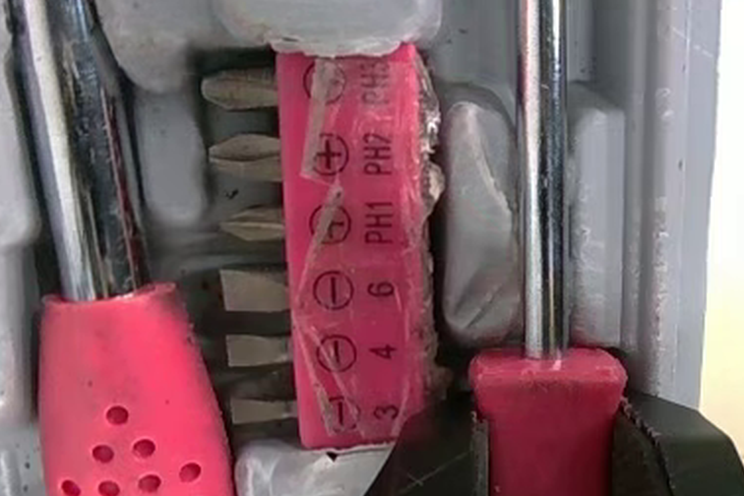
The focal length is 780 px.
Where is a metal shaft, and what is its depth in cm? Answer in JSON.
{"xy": [69, 75], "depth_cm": 8.4}
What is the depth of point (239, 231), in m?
0.092
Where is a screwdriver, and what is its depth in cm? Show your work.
Location: (136, 455)
Opposite edges: (40, 366), (194, 343)
Size in pixels = sqrt((194 - 40)**2 + (366 - 343)**2) = 156 px
Actual size ~ 1.7 cm
Distance from the camera = focal length * actual size / size in pixels = 780 * 1.7 / 156 = 8.5 cm
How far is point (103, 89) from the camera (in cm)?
8.5
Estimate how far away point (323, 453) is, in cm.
9.8
